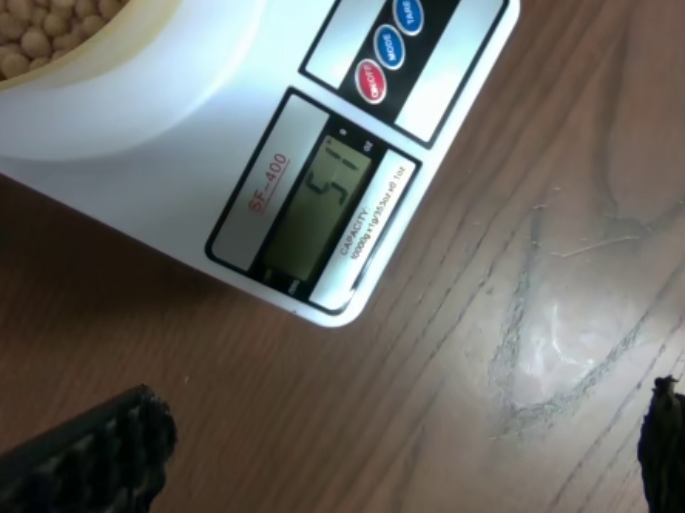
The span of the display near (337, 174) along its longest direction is 51 mm.
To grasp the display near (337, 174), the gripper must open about 20 mm.
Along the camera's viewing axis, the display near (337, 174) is 185 mm out.
